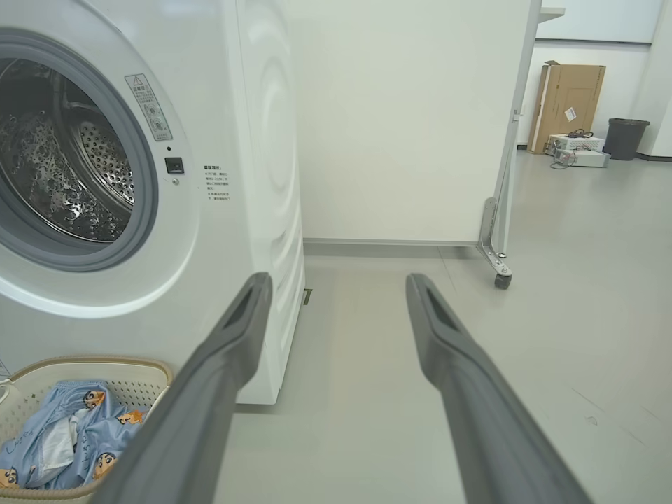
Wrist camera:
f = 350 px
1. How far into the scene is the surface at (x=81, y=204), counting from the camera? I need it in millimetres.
707 mm
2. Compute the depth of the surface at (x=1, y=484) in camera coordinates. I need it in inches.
15.5 in
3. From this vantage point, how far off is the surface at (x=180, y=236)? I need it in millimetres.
478 mm
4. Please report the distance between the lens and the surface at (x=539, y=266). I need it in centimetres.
114.0 cm
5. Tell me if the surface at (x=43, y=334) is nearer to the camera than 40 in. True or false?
True
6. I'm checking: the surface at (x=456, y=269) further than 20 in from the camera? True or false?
True
